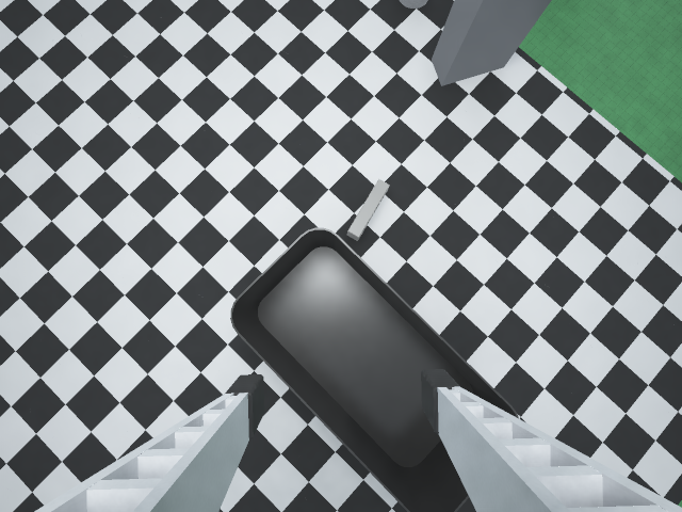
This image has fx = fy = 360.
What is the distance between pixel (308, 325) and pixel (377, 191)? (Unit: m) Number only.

0.184

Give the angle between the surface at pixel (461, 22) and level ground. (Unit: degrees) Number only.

90

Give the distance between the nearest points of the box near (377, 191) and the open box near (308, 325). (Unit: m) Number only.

0.023

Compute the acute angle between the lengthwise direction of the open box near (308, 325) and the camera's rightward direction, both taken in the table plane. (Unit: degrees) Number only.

45

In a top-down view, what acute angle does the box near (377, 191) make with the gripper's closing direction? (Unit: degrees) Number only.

58

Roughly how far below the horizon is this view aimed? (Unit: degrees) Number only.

83

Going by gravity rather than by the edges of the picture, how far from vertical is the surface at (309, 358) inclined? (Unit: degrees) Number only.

90

